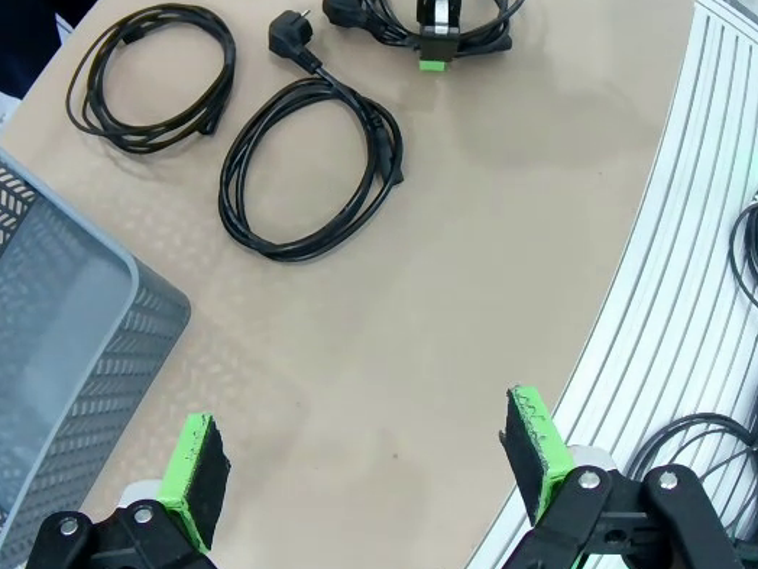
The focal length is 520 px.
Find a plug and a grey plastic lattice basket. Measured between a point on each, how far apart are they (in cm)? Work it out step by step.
Plug: at (288, 31), depth ≈ 43.4 cm
Grey plastic lattice basket: at (41, 332), depth ≈ 40.5 cm
Gap in the image plane ≈ 34.9 cm
Depth gap = 43.4 - 40.5 = 2.9 cm
Straight-line distance = √(gap in the image plane² + depth gap²) = √(34.9² + 2.9²) = 35.0 cm
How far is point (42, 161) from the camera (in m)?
0.447
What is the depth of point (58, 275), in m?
0.416
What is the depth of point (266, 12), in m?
0.477
